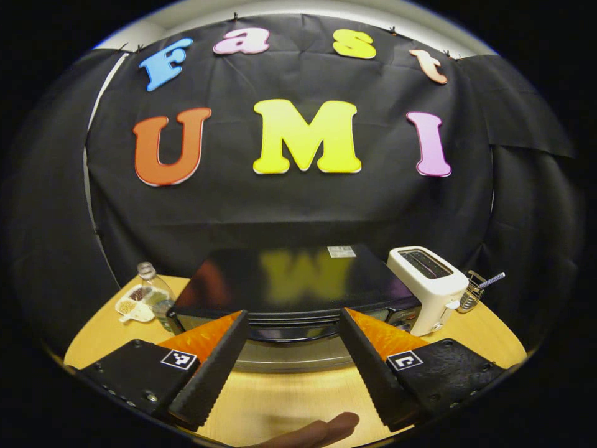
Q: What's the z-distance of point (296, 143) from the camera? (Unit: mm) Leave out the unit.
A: 567
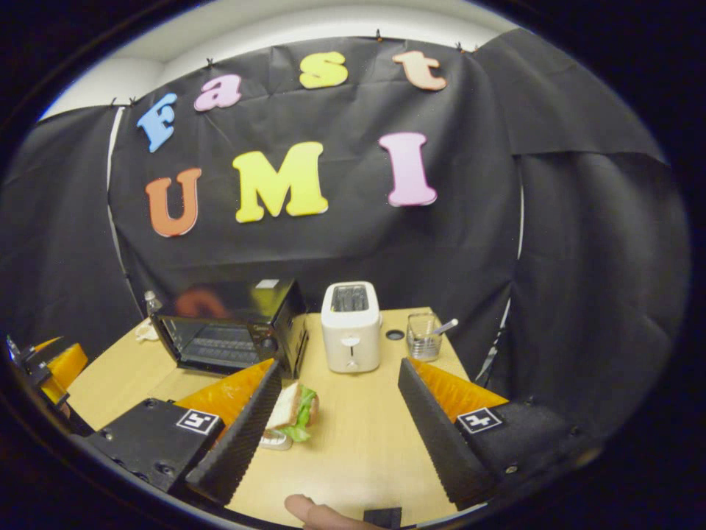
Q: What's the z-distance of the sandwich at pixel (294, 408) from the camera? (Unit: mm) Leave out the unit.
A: 292
